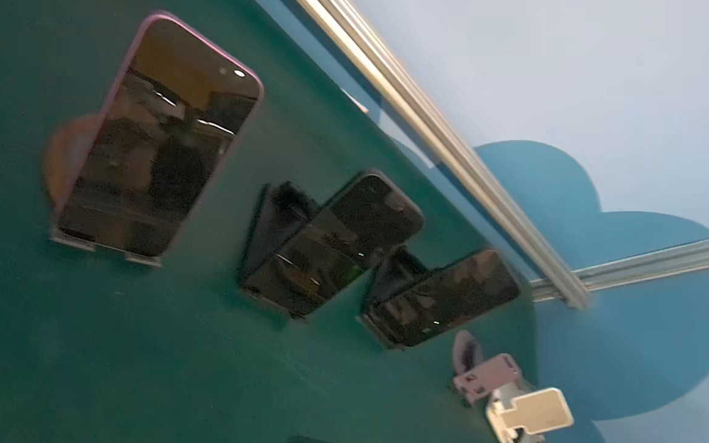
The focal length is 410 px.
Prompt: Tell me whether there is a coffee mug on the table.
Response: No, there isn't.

Prompt: Tell me the distance from the viewpoint to the purple-rimmed black phone @ (164,140).
Response: The purple-rimmed black phone @ (164,140) sits about 238 millimetres away.

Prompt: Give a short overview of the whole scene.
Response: Three phones with dark screens rest on stands on a dark green surface, and two empty stands, one pinkish and one cream, sit near the far corner. Behind them are pale panels with blue rounded shapes and metallic trim. The view is tilted and slightly blurry.

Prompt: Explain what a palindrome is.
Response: A palindrome is a word or phrase that reads the same forwards and backwards, such as "level".

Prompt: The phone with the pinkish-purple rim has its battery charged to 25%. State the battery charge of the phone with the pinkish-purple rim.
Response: 25%

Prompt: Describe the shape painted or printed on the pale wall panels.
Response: Blue, rounded, cloud-like shapes

